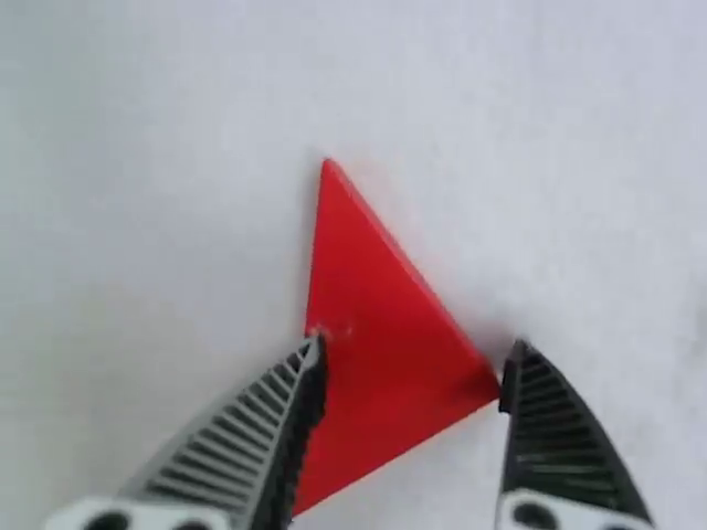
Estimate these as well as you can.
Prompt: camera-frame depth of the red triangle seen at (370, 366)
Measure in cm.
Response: Roughly 12.4 cm from the viewpoint.

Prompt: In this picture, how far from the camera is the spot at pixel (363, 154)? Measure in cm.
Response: The spot at pixel (363, 154) sits about 11.5 cm away.

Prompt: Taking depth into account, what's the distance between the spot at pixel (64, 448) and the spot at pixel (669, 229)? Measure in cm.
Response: About 16.7 cm.

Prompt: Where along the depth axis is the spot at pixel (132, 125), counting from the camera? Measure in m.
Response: About 0.117 m.

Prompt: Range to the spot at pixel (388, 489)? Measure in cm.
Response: It's about 13.8 cm away.

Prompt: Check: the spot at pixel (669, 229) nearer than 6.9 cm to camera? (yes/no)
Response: No.

